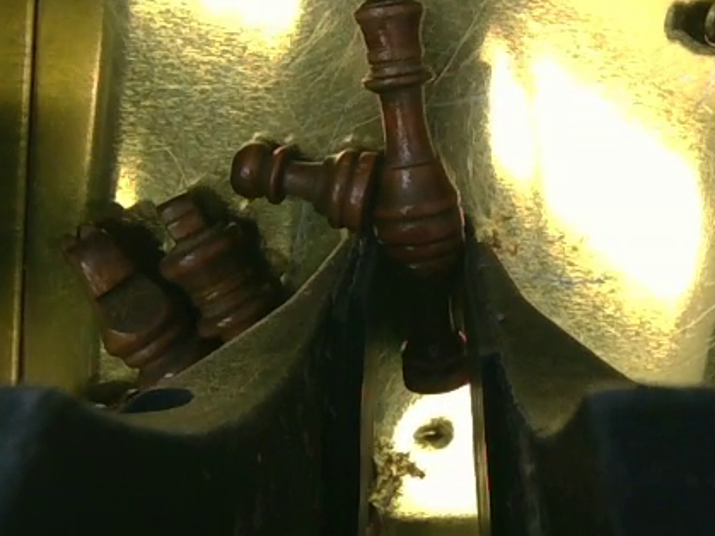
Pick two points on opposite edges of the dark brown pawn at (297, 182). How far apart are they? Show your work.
Physical size ≈ 2.8 cm
Opposite edges: (230, 174), (373, 192)
Size in the image = √((373 − 230)² + (192 − 174)²) = 144 px
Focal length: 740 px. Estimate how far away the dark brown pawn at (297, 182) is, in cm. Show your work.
Depth = focal length × physical size ÷ size in the image = 740 × 2.8 ÷ 144 = 14.4 cm
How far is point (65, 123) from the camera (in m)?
0.141
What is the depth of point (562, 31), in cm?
15.1
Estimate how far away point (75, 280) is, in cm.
15.1
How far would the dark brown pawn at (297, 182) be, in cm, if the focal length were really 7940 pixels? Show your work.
Depth = focal length × physical size ÷ size in the image = 7940 × 2.8 ÷ 144 = 154.4 cm
